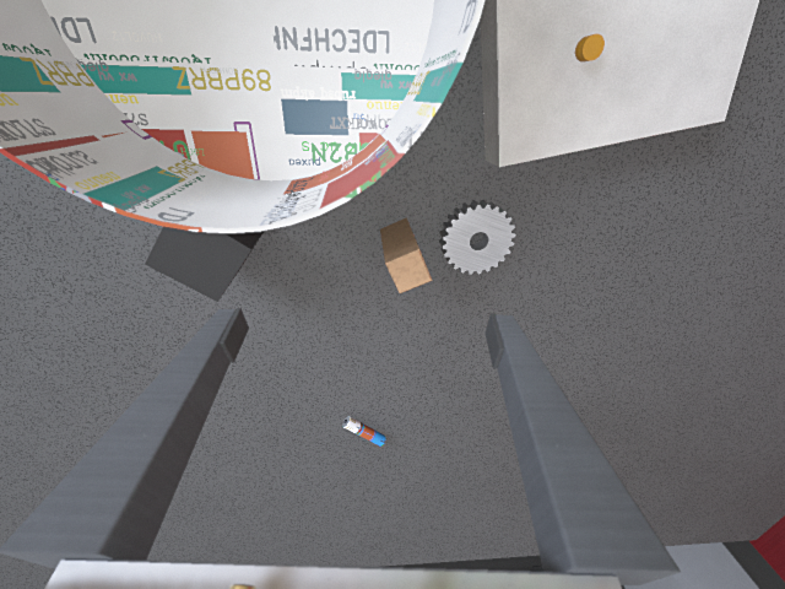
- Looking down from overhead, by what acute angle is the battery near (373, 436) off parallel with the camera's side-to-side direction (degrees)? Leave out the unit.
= 43
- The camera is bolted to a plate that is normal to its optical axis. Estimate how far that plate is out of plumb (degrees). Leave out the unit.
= 59
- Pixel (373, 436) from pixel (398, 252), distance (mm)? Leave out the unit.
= 202
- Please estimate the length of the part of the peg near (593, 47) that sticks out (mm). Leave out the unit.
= 7
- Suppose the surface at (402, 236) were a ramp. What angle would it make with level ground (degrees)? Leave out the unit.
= 90
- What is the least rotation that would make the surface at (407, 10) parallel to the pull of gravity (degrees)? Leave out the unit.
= 90
